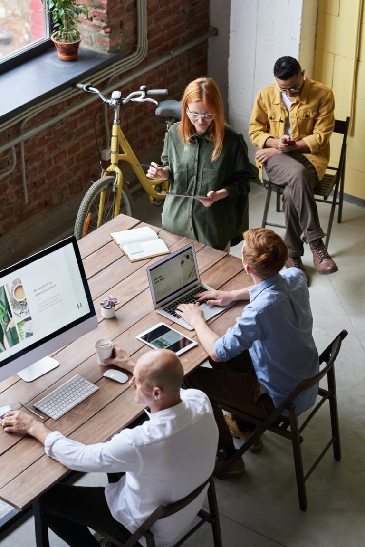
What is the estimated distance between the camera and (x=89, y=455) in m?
2.72

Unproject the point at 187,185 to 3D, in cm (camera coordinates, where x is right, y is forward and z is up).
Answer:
(3, 427, 50)

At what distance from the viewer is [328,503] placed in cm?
368

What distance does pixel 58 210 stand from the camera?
571 cm

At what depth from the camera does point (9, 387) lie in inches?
126

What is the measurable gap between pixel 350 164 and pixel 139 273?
2.81 m

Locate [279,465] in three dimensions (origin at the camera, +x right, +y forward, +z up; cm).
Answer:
(50, 390, -99)

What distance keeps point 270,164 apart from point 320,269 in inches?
32.4

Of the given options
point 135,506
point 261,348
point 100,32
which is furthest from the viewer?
point 100,32

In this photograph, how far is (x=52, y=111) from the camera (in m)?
5.32

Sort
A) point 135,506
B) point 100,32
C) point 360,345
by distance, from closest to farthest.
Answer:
1. point 135,506
2. point 360,345
3. point 100,32

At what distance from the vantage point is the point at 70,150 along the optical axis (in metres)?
5.61

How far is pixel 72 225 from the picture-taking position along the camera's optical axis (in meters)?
5.85

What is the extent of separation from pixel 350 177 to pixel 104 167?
1.99 m

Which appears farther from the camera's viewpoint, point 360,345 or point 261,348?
point 360,345

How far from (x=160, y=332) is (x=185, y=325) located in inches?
5.3

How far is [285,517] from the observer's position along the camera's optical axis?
3.62 metres

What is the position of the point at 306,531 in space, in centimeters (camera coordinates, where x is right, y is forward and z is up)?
(58, 354, -121)

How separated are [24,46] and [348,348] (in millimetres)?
3122

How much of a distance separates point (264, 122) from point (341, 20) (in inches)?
39.7

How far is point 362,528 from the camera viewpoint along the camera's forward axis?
355 centimetres

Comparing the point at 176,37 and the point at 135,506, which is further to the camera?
the point at 176,37

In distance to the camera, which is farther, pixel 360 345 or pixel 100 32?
pixel 100 32
